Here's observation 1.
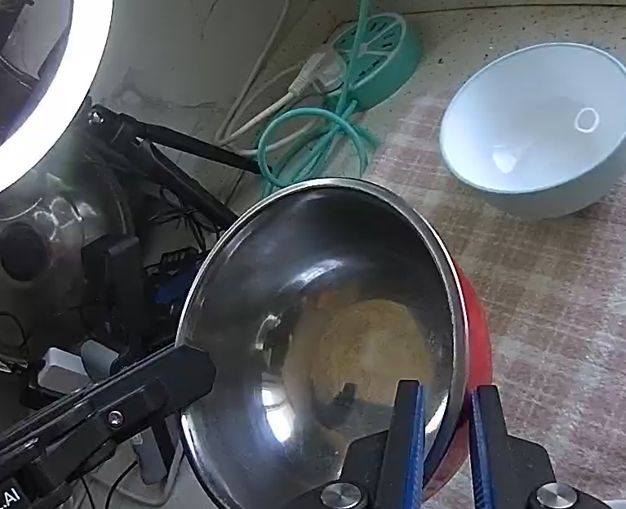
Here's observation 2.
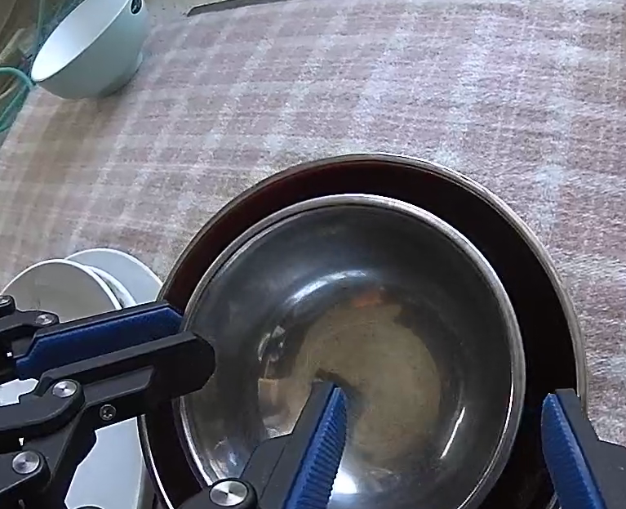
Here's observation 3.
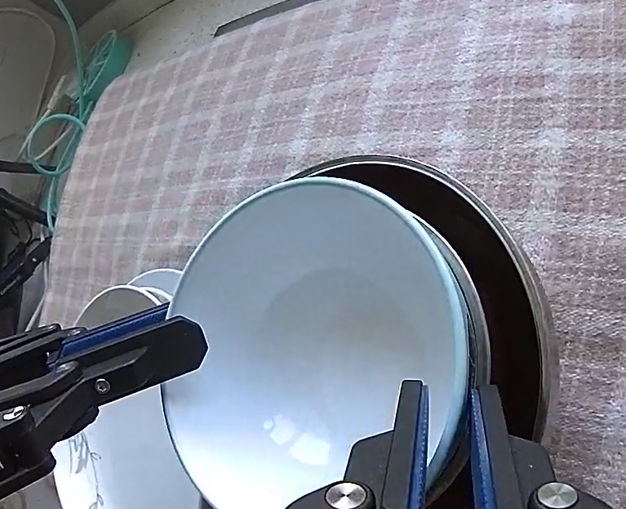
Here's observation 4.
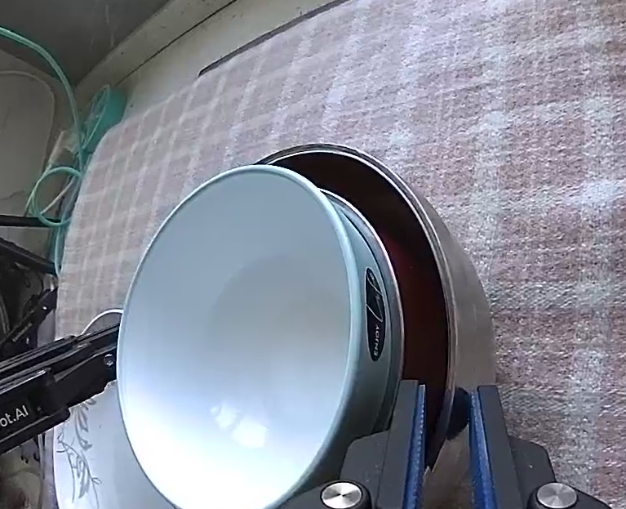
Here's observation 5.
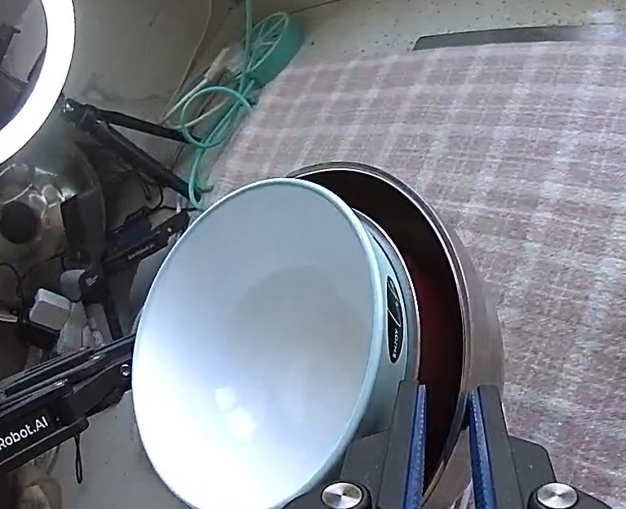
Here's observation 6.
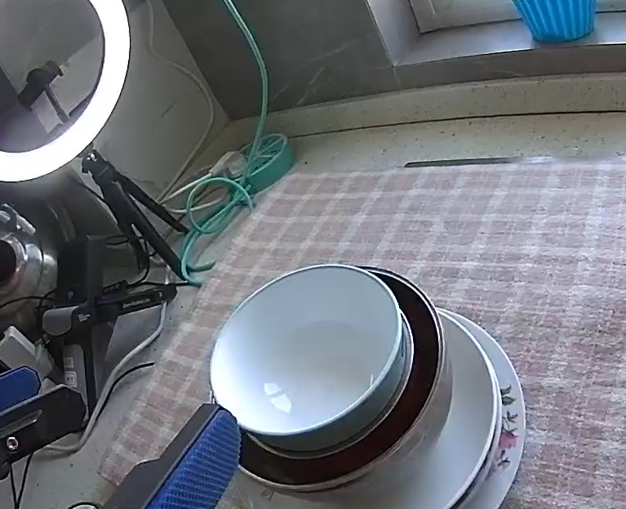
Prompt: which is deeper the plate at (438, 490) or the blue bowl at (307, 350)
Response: the blue bowl

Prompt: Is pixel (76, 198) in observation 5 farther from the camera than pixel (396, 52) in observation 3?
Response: yep

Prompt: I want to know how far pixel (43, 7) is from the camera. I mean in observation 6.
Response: 505 millimeters

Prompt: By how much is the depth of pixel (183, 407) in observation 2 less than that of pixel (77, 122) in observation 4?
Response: 469 millimeters

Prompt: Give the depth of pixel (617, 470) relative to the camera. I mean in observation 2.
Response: 71 millimeters

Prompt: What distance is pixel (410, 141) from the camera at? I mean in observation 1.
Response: 364 millimeters

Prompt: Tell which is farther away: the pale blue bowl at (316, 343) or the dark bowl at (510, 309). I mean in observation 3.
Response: the pale blue bowl

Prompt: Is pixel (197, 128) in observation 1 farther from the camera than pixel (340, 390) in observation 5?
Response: yep

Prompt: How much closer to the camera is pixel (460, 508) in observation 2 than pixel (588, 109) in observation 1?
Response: 124 millimeters

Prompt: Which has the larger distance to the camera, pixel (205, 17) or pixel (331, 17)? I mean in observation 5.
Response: pixel (205, 17)

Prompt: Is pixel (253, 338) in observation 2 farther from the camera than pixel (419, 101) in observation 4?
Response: nope

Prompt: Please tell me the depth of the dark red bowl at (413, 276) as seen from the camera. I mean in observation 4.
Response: 138 millimeters

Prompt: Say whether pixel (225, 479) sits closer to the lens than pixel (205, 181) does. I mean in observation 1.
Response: yep

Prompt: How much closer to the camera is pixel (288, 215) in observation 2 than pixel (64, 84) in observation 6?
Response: 431 millimeters

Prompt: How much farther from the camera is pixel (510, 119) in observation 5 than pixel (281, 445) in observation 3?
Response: 145 millimeters

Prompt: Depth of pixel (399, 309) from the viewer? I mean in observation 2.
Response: 163 millimeters

